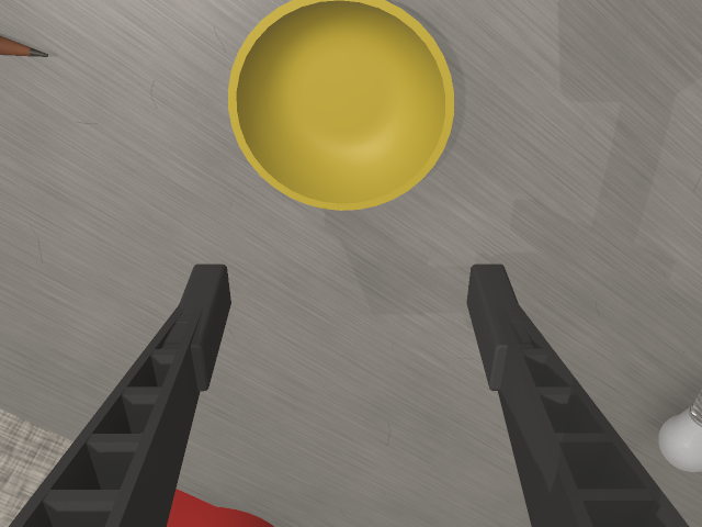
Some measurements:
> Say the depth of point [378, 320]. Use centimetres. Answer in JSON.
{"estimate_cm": 30.2}
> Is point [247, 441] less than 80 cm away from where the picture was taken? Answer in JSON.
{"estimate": true}
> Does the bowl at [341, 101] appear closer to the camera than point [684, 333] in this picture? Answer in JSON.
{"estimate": true}
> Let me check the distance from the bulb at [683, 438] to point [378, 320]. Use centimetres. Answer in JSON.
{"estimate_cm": 16.2}
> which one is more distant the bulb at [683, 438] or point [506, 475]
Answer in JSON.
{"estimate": "point [506, 475]"}
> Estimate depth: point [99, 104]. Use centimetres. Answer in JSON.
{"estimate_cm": 24.7}
